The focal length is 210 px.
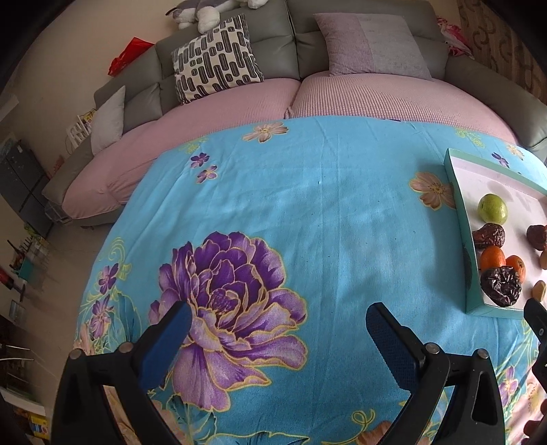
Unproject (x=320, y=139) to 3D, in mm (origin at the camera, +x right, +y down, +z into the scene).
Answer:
(73, -170, 318)

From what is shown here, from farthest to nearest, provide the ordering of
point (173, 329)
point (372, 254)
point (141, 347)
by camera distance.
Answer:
1. point (372, 254)
2. point (173, 329)
3. point (141, 347)

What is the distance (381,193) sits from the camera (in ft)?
0.764

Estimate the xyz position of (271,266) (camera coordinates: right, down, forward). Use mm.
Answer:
(-5, 25, 209)

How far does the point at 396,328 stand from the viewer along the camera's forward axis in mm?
78

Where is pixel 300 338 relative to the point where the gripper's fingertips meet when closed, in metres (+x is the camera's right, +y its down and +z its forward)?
(0.020, 0.048, 0.035)

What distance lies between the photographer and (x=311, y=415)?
4.83 inches

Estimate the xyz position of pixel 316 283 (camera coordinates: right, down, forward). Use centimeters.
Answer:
(3.6, 3.9, 19.0)

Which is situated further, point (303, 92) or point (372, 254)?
point (303, 92)

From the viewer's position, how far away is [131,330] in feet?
0.646

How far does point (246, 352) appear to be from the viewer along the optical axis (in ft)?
0.544

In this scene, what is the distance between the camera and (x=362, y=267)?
187 mm

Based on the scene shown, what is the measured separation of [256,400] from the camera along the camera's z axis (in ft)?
0.456

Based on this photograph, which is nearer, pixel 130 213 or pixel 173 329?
pixel 173 329

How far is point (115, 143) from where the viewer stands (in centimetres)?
86.5

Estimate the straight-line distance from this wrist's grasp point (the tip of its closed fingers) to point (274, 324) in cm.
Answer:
6.1

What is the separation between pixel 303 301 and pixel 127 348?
15.0 cm

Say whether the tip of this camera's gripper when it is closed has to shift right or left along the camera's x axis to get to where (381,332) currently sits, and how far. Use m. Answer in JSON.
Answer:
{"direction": "right", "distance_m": 0.052}

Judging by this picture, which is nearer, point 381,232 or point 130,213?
point 381,232

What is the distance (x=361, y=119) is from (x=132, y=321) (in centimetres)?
50.2

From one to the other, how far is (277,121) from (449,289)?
1.360ft

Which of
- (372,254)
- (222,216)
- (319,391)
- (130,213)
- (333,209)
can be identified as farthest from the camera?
(130,213)

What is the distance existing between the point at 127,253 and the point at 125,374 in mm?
284

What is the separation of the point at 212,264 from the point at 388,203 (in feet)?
0.708

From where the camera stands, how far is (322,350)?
15.6cm

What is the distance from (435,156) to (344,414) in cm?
36.3

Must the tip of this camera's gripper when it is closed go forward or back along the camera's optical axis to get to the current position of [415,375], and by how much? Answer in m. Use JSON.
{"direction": "back", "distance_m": 0.076}
